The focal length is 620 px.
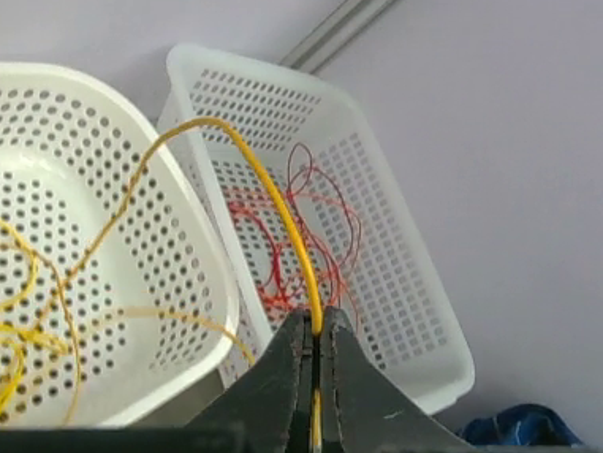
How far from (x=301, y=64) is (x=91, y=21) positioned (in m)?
0.297

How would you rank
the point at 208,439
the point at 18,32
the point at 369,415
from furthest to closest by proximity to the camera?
the point at 18,32, the point at 369,415, the point at 208,439

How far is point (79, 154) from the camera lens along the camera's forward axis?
1.613 feet

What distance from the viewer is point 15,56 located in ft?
1.376

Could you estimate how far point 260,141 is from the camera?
67.6 centimetres

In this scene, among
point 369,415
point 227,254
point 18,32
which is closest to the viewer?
point 369,415

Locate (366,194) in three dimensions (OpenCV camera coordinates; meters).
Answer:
(0.070, -0.035, 0.671)

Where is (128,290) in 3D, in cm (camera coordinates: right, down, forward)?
(-13.5, 5.0, 48.5)

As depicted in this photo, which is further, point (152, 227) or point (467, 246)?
point (467, 246)

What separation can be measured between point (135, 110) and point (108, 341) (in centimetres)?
17.3

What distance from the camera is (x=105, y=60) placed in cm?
48.9

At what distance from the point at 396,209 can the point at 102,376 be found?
13.63 inches

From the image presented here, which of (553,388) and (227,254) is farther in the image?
(553,388)

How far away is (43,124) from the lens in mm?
465

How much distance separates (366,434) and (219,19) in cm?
50.3

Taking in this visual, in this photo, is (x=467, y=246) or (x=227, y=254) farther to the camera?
(x=467, y=246)

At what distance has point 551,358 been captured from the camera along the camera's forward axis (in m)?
0.631

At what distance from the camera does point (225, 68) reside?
0.562 metres

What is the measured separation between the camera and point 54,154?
48.7cm

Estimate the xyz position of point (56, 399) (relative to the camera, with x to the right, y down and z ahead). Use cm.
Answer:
(-16.2, 11.5, 40.6)

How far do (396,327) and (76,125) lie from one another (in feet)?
1.191

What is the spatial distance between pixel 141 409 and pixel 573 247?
0.439 meters

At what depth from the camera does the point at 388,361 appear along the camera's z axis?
0.635 meters
